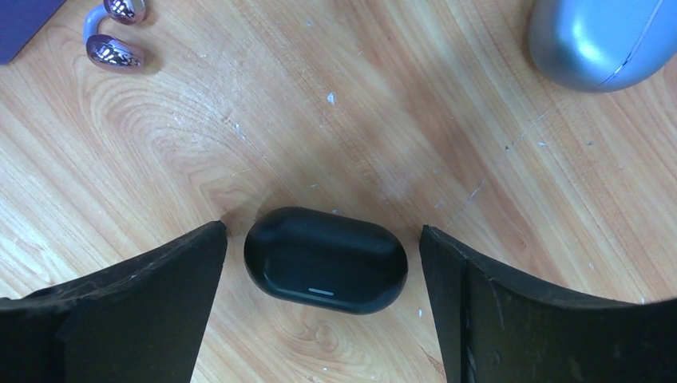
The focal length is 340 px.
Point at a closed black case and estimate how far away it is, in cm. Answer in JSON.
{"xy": [326, 258], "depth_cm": 13.0}
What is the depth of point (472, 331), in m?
0.09
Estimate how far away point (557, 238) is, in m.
0.15
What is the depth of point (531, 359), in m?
0.07
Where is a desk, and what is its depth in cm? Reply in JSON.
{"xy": [359, 104], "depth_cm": 13.7}
